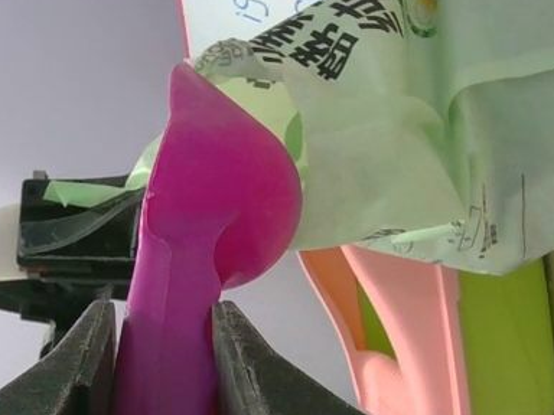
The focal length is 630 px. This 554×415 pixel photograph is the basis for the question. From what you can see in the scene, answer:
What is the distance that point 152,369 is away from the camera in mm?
115

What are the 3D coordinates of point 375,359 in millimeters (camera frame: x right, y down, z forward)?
(97, 154, 648)

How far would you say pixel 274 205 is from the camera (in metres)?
0.18

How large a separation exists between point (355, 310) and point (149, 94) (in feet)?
1.65

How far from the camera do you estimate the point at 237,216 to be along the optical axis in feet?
0.57

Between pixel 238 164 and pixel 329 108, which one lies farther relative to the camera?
pixel 329 108

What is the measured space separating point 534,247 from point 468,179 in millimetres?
53

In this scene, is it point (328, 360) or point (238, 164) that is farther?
point (328, 360)

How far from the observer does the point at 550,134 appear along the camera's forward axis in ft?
0.84

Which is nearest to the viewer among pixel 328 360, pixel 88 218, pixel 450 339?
pixel 88 218

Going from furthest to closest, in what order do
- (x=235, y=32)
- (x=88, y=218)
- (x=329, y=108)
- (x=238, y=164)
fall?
(x=235, y=32) > (x=88, y=218) > (x=329, y=108) > (x=238, y=164)

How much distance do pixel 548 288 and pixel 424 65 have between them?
271 millimetres

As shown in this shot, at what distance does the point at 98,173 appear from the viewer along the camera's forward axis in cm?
97.6

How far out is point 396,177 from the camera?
0.25m

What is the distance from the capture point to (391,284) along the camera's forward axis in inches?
17.55

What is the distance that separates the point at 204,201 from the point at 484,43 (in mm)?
139

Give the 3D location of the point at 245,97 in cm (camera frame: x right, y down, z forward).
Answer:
(-1.3, -4.3, 24.8)

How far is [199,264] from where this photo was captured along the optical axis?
148 mm

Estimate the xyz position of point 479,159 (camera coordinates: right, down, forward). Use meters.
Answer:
(0.076, -0.018, 0.257)

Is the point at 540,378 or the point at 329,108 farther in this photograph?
the point at 540,378

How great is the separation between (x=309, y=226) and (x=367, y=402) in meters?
0.44

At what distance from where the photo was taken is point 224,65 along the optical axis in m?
0.25

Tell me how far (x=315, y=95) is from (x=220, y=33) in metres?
0.61
